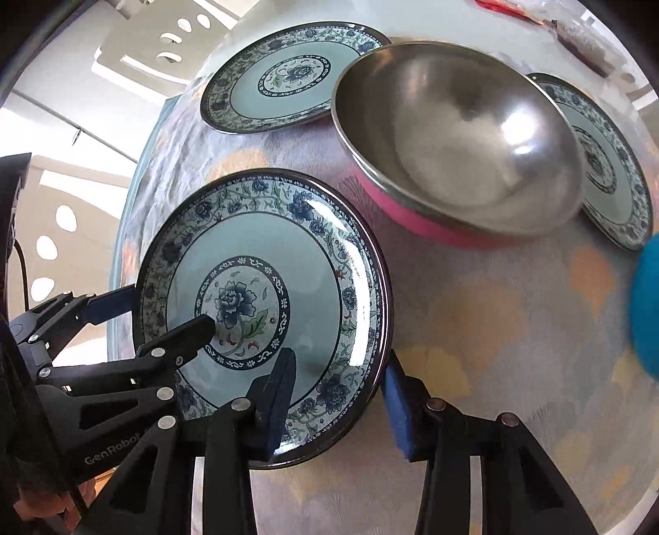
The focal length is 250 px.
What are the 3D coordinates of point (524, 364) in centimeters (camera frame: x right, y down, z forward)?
(12.5, 4.8, 12.4)

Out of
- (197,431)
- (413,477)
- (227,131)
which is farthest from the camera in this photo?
(227,131)

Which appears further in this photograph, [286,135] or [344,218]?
[286,135]

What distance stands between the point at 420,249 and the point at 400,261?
0.014 metres

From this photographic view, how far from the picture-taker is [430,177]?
0.133m

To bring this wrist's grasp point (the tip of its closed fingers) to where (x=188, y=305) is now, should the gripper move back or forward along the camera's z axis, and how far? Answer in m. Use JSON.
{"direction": "forward", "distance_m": 0.023}

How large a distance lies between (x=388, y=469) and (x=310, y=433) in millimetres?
60

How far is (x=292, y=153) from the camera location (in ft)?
0.551

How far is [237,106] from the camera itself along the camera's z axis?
0.586ft

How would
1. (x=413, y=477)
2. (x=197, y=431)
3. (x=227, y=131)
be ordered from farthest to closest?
1. (x=227, y=131)
2. (x=413, y=477)
3. (x=197, y=431)

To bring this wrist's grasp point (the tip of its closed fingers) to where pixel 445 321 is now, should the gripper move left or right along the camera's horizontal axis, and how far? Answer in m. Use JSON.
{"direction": "right", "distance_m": 0.066}

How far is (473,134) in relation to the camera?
0.129 meters

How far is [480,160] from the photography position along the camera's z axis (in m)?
0.128

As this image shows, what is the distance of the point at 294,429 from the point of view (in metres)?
0.116

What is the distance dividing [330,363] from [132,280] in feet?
0.697

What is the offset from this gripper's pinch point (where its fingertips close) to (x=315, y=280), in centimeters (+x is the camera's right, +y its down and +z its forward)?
(-1.0, -4.1, 0.7)

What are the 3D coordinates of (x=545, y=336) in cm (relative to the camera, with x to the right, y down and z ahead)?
(14.2, 3.1, 12.2)

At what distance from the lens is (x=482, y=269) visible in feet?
0.447

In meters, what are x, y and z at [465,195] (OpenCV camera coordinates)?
(0.080, -0.055, 0.128)

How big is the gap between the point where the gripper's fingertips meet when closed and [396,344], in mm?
40

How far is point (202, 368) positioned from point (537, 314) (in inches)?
8.58

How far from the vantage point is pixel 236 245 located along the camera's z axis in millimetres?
148

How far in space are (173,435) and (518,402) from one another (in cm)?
18.6

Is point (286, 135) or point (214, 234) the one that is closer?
point (214, 234)

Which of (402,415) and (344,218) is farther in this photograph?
(344,218)

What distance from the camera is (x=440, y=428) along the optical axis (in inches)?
2.53

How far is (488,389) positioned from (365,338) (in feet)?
0.300
